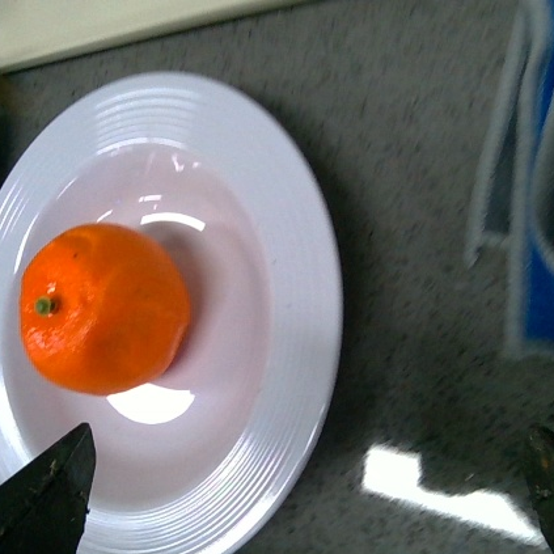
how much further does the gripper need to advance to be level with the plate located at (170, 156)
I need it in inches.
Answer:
6.7
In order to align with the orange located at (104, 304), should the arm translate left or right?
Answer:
left
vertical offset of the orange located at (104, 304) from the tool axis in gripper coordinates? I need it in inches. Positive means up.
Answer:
-1.0
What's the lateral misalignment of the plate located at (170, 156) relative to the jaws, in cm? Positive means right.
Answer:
-4.7
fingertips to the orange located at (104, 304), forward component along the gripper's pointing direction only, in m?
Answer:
0.099
